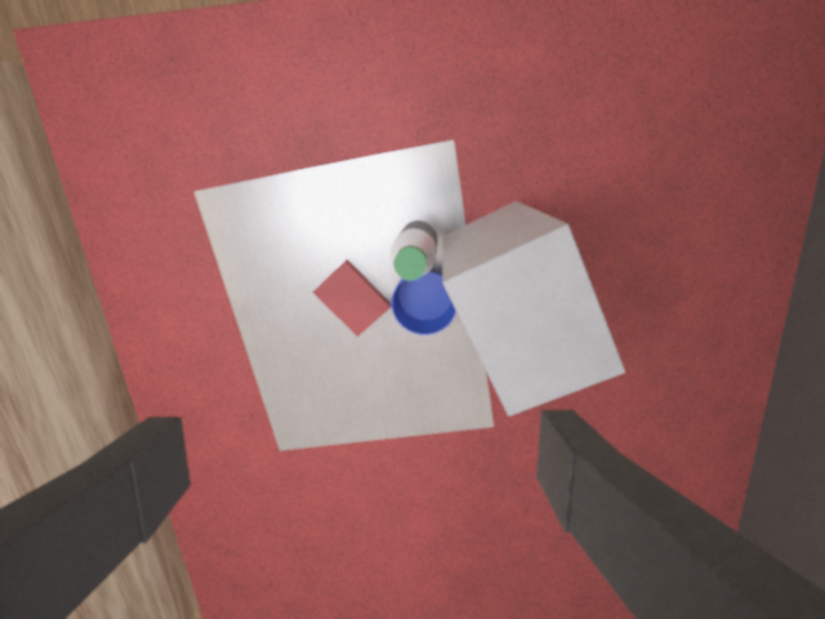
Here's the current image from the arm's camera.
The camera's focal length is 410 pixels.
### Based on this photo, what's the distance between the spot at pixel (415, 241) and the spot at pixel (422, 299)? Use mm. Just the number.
151

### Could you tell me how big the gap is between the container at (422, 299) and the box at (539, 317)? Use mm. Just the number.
12

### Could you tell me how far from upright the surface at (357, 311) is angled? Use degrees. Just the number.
90

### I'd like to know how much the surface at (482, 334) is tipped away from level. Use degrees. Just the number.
0

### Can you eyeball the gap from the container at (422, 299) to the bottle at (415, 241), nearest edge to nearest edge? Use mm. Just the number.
9

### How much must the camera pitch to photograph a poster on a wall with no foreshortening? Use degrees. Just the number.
71

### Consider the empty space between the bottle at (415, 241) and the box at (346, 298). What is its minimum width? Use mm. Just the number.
60

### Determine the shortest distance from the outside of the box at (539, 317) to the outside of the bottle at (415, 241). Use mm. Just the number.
6

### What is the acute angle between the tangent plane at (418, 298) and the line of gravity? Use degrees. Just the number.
90

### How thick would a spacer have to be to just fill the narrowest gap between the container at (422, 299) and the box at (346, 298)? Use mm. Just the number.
7

